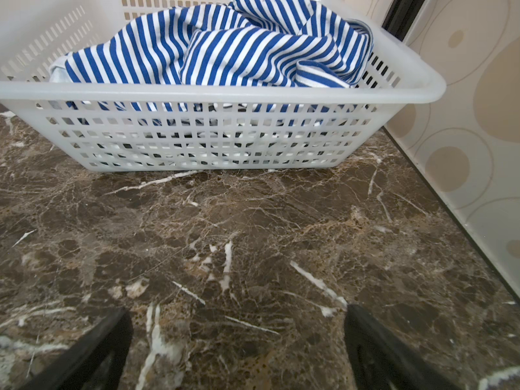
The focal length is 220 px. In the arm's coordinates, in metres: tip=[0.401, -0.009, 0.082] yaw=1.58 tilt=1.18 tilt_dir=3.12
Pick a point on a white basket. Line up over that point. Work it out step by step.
White basket: pixel (239, 134)
Where the gripper would land: (232, 347)
Offset right in the image ~ 0.001 m
Offset up in the image ~ 0.133 m
Image right, in the arm's axes = (cos(yaw), sin(yaw)) = (cos(1.58), sin(1.58)) = (-0.009, 1.000)
Image up, in the arm's axes = (-sin(yaw), cos(yaw)) = (-1.000, -0.009)
Move = offset right * image right + offset up * image up = 0.001 * (-0.009, 1.000) + 0.133 * (-1.000, -0.009) = (-0.133, 0.000) m
Target = tip + move = (0.401, -0.009) + (-0.133, 0.000) = (0.268, -0.009) m
Length of the move = sqrt((-0.133)**2 + 0.000**2) = 0.133 m
Already lined up (within 0.02 m)? 0.133 >= 0.02, so no
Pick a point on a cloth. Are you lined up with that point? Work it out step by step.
Cloth: pixel (247, 42)
Where the gripper would land: (232, 347)
Offset right in the image ~ 0.005 m
Offset up in the image ~ 0.173 m
Image right, in the arm's axes = (cos(yaw), sin(yaw)) = (cos(1.58), sin(1.58)) = (-0.009, 1.000)
Image up, in the arm's axes = (-sin(yaw), cos(yaw)) = (-1.000, -0.009)
Move = offset right * image right + offset up * image up = 0.005 * (-0.009, 1.000) + 0.173 * (-1.000, -0.009) = (-0.173, 0.003) m
Target = tip + move = (0.401, -0.009) + (-0.173, 0.003) = (0.228, -0.006) m
Length of the move = sqrt((-0.173)**2 + 0.003**2) = 0.173 m
Lined up (within 0.02 m)? 0.173 >= 0.02, so no
